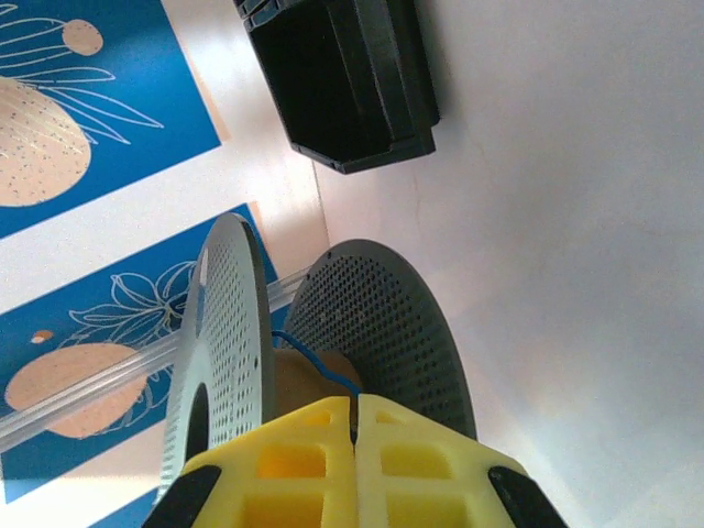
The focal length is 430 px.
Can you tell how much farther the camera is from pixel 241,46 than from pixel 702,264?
approximately 34.5 centimetres
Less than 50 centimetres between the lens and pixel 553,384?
yes
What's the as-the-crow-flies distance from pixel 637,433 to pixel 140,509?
approximately 79.1 centimetres
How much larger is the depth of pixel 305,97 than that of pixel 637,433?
approximately 13.6 centimetres
